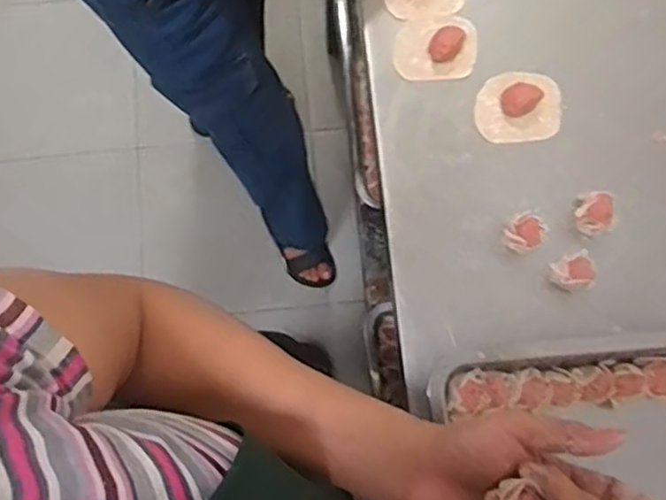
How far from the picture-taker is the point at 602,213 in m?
0.67

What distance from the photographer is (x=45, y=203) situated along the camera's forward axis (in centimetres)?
155.7

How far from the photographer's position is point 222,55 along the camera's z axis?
32.77 inches

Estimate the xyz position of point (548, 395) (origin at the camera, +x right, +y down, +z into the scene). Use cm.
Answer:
(19.3, 13.0, 62.7)

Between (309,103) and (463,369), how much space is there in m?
1.14

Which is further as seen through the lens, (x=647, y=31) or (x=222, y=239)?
(x=222, y=239)

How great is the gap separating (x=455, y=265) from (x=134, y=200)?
43.79 inches

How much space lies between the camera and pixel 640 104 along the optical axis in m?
0.74

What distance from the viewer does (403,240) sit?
69.7 cm

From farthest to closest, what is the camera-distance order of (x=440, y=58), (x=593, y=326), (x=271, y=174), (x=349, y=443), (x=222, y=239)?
(x=222, y=239), (x=271, y=174), (x=440, y=58), (x=593, y=326), (x=349, y=443)

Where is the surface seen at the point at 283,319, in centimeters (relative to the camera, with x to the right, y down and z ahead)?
(-11.1, 15.2, 150.2)

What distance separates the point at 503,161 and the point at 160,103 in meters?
1.12

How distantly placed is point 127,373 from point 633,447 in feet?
1.73

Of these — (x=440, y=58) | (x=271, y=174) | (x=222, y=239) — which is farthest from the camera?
(x=222, y=239)

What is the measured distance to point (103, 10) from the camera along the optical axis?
752 millimetres

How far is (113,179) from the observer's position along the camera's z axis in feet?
5.35

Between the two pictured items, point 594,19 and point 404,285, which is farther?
point 594,19

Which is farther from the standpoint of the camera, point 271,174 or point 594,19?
point 271,174

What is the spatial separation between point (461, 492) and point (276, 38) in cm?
148.4

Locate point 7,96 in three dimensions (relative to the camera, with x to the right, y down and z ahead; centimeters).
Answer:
(-87.4, -41.1, 176.5)

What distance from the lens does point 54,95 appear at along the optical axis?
1.73 metres

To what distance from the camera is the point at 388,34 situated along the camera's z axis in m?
0.73

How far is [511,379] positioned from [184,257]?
1049mm
